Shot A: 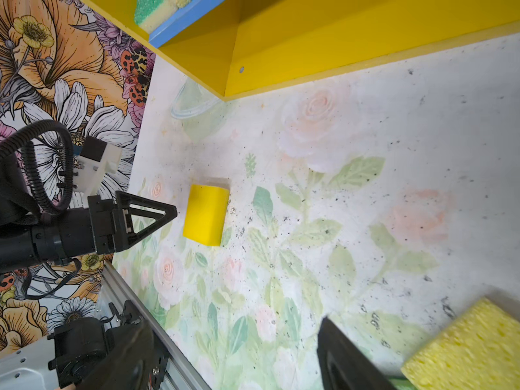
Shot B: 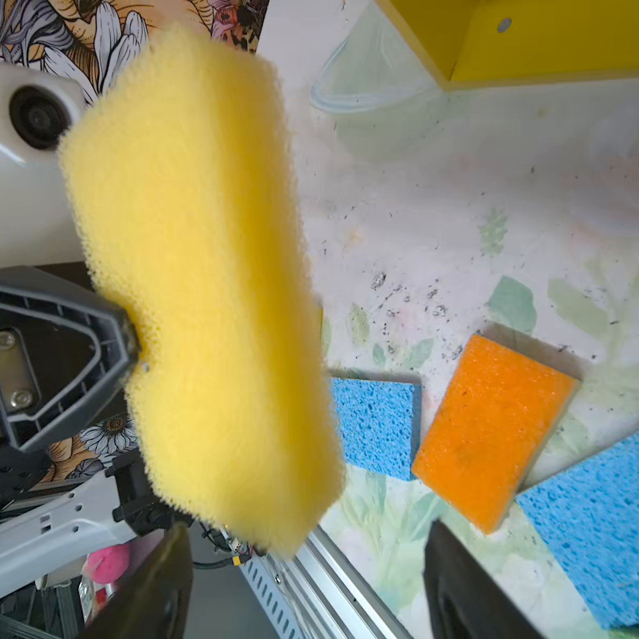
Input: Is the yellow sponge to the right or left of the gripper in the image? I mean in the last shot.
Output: Left
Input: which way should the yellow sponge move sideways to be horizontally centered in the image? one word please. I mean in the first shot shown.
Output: Left
